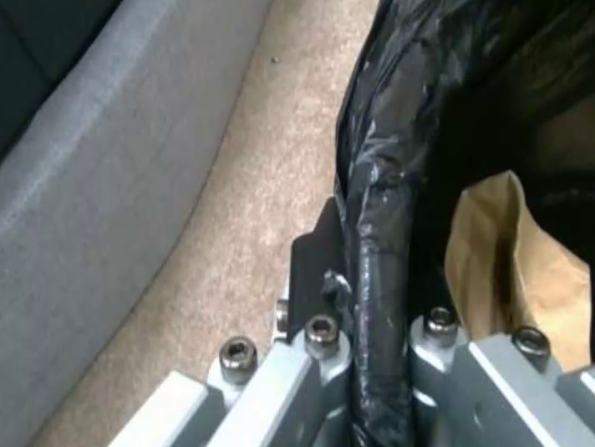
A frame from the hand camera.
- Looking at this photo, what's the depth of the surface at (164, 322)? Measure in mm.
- roughly 475 millimeters
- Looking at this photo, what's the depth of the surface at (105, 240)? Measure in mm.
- roughly 414 millimeters
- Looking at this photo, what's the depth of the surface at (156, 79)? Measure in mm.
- roughly 413 millimeters
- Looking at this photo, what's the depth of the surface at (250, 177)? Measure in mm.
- roughly 532 millimeters
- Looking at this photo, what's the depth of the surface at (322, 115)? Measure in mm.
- roughly 554 millimeters
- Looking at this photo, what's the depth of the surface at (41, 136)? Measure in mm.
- roughly 344 millimeters
